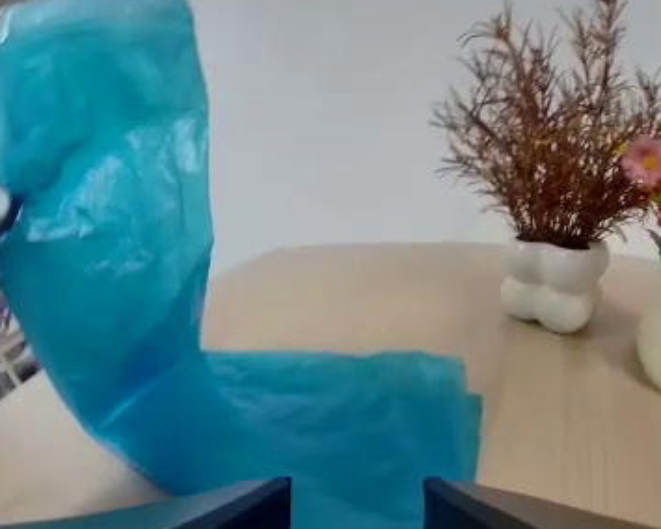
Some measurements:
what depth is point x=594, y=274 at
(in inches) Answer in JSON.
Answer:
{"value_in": 7.3}
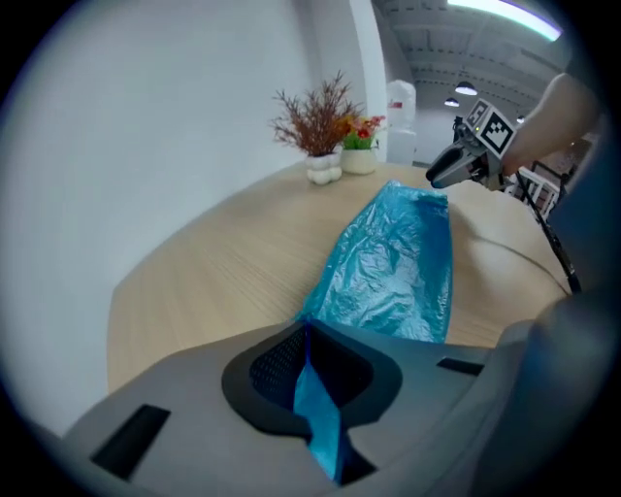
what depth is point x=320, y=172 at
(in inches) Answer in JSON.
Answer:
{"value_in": 15.4}
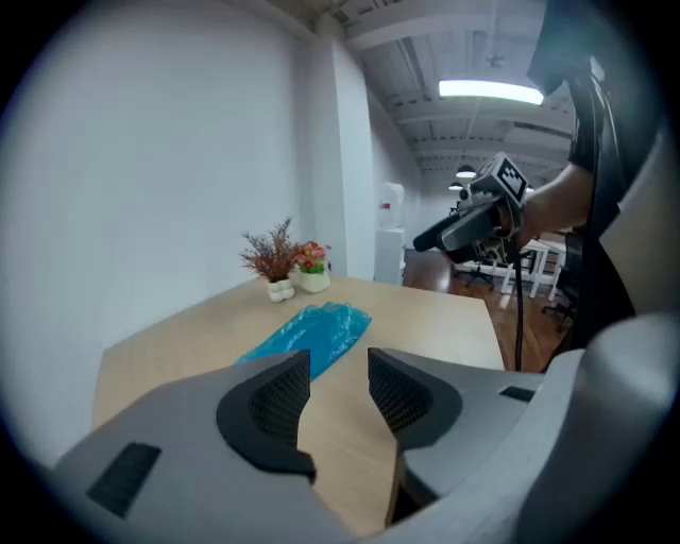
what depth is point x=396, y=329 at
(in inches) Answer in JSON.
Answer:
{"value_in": 15.5}
